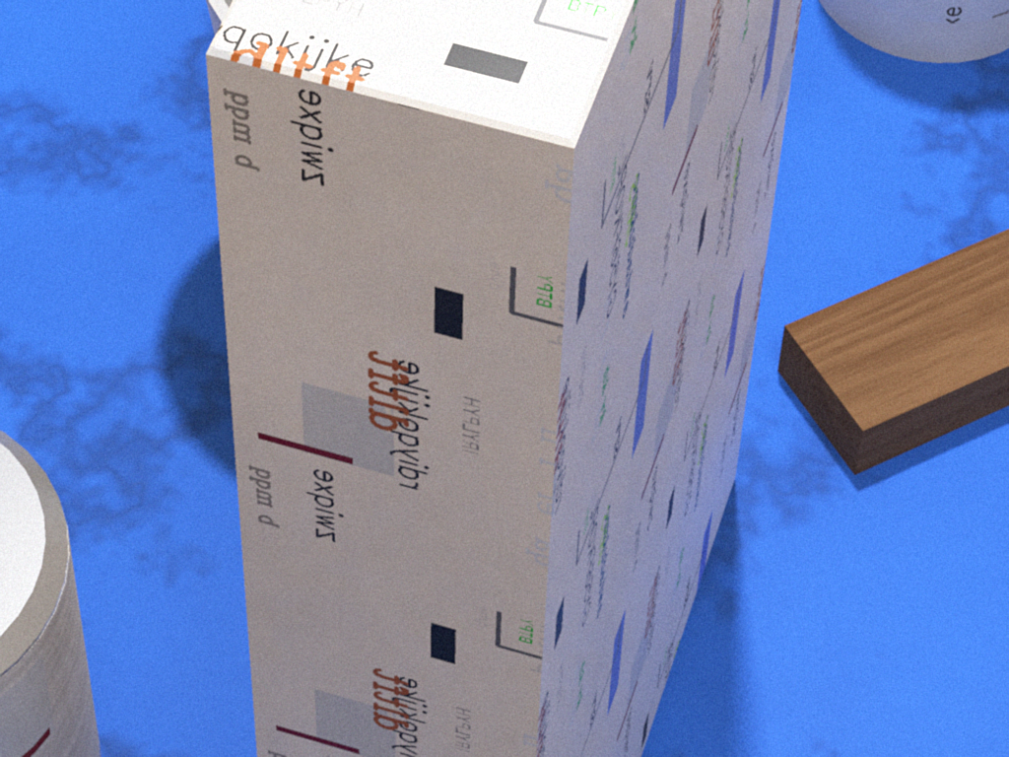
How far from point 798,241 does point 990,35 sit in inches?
3.22

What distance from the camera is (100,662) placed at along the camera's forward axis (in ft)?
2.392

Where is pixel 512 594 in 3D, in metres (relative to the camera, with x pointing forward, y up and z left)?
(0.503, -0.033, -0.001)

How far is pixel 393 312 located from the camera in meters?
0.456

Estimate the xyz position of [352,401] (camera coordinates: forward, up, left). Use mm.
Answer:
(476, -3, 22)

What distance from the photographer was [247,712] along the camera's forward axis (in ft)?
2.370

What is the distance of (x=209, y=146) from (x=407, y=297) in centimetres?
37.6

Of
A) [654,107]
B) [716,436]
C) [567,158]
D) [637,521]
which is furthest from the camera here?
[716,436]

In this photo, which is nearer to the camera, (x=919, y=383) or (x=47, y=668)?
(x=47, y=668)

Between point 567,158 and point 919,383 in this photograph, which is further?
point 919,383

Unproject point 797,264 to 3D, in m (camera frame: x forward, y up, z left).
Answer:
(0.802, 0.028, -0.072)

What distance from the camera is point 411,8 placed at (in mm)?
429

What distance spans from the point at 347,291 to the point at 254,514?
0.065m

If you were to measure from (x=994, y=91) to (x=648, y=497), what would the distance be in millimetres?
275

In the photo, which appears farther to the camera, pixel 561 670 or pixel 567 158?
pixel 561 670

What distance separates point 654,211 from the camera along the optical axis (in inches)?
19.94

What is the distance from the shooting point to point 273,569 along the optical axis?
0.519 m

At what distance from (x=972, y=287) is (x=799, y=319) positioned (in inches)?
1.69

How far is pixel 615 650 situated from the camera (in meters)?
0.613

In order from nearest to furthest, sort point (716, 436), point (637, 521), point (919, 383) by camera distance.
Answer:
point (637, 521) → point (716, 436) → point (919, 383)

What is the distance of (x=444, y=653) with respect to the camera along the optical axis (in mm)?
523

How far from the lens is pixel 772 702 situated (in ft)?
2.386

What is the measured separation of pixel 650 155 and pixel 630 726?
218 mm
